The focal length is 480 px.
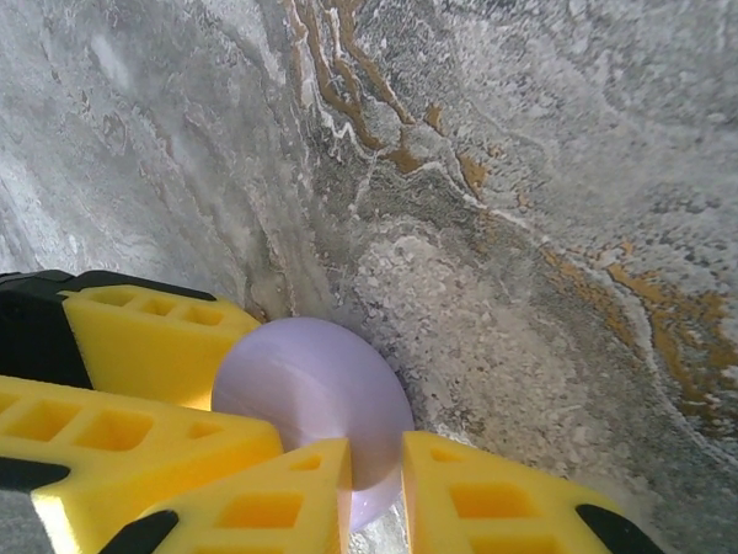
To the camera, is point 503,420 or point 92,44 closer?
point 503,420

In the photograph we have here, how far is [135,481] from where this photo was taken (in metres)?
0.074

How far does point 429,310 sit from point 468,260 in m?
0.014

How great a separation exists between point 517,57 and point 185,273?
0.436ft

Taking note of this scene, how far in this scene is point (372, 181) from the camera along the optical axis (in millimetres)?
100

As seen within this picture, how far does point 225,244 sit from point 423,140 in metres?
0.079

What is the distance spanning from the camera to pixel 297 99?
110 millimetres

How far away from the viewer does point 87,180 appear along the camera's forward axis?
21.6cm

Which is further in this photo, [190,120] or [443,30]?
[190,120]

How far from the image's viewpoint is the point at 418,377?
10.3 cm

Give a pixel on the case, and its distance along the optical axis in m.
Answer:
(309, 390), 0.094 m

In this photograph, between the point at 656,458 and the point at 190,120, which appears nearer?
the point at 656,458

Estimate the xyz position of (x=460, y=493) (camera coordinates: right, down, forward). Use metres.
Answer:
(0.014, 0.032, 0.071)

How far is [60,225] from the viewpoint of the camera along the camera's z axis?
25.9 centimetres

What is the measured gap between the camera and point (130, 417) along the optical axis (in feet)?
0.285

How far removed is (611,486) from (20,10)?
30.3 cm

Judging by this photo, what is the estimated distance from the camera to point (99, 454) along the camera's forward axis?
3.00 inches

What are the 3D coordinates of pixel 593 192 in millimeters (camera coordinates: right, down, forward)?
(33, -13, 71)
